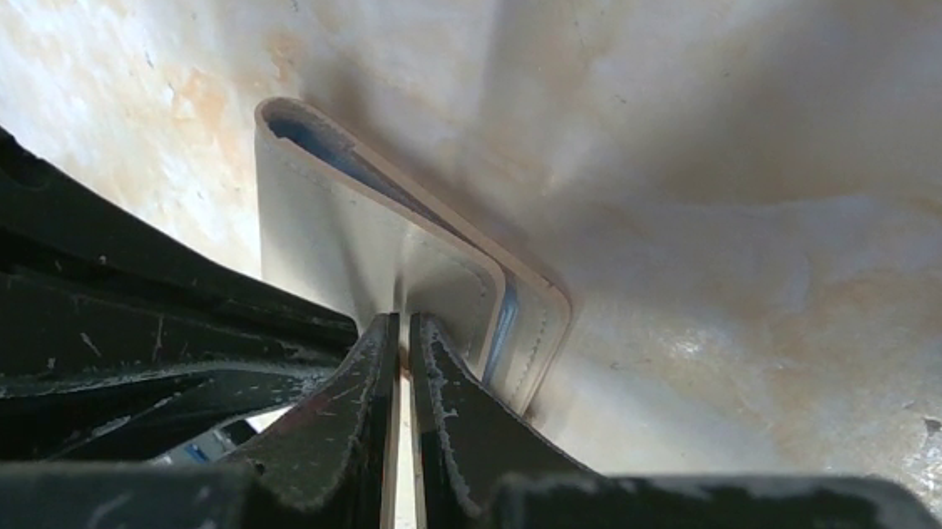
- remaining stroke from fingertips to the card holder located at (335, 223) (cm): 2.0
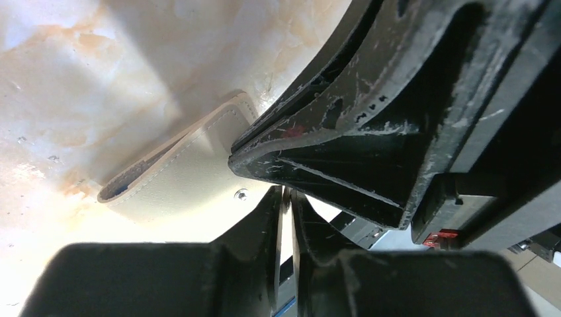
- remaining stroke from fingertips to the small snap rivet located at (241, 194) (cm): 0.7
